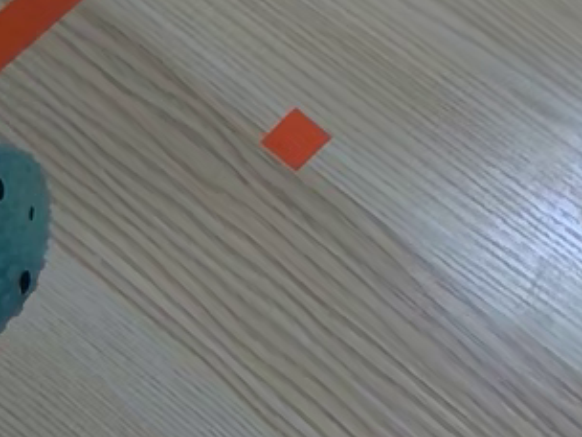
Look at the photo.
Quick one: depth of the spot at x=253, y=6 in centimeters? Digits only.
31.6
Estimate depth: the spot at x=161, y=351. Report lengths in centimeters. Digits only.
28.0
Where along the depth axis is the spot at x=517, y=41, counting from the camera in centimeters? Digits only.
30.9
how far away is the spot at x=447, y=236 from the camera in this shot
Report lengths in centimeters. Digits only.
28.8
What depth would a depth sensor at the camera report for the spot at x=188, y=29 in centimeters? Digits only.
31.3
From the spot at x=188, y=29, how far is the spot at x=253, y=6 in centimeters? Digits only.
2.8
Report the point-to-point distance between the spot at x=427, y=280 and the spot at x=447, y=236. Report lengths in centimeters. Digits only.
1.9
